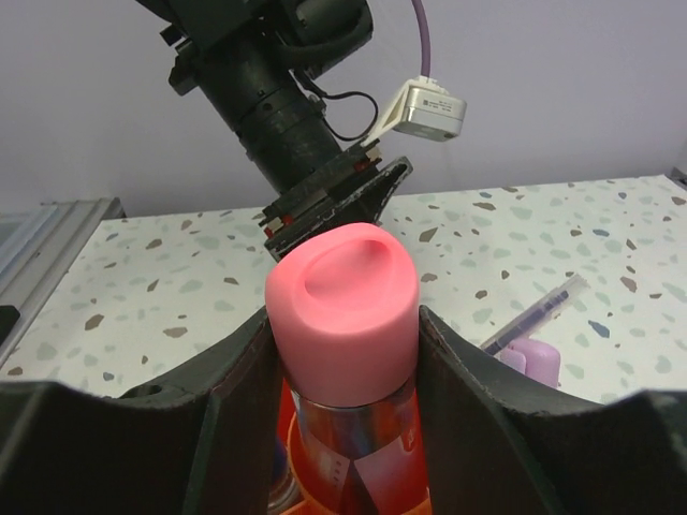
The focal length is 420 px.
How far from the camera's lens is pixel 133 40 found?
0.42m

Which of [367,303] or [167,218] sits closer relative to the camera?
[367,303]

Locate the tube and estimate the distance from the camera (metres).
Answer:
[344,284], 0.112 metres

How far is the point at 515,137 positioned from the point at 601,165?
0.436ft

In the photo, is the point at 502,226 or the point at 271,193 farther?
the point at 271,193

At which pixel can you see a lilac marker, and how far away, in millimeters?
(534,362), 167 millimeters

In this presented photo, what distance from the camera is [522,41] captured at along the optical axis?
0.45m

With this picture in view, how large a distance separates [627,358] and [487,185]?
298 mm

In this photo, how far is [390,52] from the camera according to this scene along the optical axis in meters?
0.45

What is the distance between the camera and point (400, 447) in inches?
5.26

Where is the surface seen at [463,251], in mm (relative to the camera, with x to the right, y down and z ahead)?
(111, -12, 424)

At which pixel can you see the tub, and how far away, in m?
(307, 472), 0.152 m

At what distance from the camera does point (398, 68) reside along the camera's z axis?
0.46 metres

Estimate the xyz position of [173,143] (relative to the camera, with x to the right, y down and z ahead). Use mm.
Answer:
(-210, -142, 493)

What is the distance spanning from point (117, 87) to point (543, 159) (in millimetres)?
510

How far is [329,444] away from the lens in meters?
0.13

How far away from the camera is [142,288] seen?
40.2cm

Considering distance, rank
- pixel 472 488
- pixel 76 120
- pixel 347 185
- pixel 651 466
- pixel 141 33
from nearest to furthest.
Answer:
1. pixel 651 466
2. pixel 472 488
3. pixel 347 185
4. pixel 141 33
5. pixel 76 120

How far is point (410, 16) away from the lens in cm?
42.9

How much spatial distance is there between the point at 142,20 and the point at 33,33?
0.11 meters

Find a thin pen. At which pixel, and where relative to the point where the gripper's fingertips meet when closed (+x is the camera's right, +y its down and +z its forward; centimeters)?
(537, 312), offset (8.3, 0.4, 3.6)
